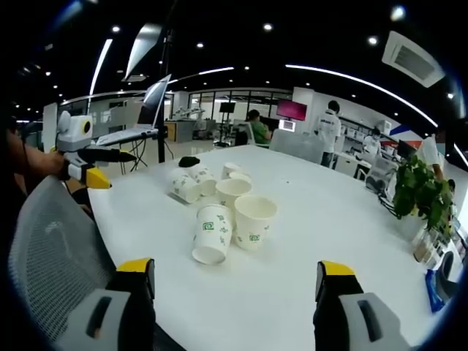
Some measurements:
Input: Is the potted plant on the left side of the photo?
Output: No, on the right
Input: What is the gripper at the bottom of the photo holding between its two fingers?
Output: Nothing
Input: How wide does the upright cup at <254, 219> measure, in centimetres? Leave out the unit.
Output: 5.5
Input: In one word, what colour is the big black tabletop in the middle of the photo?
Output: White
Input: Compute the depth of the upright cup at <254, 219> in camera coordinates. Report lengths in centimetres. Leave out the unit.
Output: 22.8
